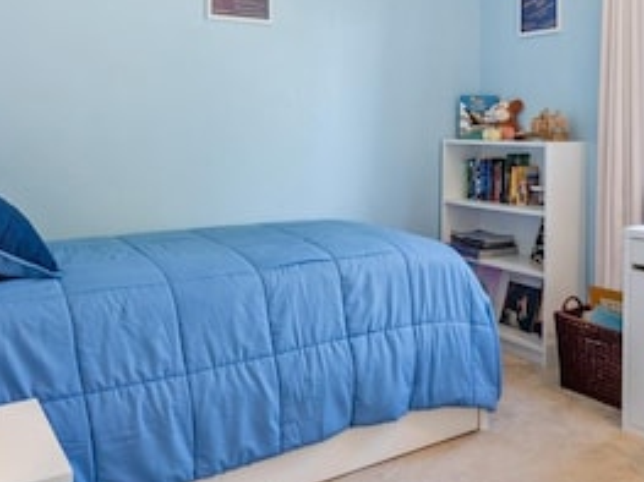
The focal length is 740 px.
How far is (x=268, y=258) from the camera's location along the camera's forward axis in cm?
255

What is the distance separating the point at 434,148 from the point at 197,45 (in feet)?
4.59

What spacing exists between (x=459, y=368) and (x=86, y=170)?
1.70m

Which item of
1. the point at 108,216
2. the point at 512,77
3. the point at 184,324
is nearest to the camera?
the point at 184,324

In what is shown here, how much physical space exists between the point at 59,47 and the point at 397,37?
163 cm

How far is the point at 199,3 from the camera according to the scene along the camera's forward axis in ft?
11.0

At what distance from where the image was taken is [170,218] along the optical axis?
3.42 meters

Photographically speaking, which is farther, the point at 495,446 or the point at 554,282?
the point at 554,282

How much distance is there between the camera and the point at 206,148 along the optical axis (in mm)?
3461

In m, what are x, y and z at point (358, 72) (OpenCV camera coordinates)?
(0.20, -0.87, 3.78)

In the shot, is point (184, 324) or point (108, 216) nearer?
point (184, 324)

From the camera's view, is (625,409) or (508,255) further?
(508,255)

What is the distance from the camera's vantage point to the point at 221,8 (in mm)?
3397

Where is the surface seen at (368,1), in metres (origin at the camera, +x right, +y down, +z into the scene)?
(0.24, -1.24, 3.75)

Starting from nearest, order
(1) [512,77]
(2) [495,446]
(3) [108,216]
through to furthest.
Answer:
(2) [495,446]
(3) [108,216]
(1) [512,77]

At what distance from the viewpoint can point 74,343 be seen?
84.7 inches

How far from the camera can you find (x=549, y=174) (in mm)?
3365

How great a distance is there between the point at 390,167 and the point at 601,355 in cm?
150

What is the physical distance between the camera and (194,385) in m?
2.27

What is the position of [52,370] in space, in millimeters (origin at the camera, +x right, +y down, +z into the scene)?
(-657, 312, 2115)

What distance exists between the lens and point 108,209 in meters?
3.30

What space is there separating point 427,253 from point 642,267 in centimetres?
81

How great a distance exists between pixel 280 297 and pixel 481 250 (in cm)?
176
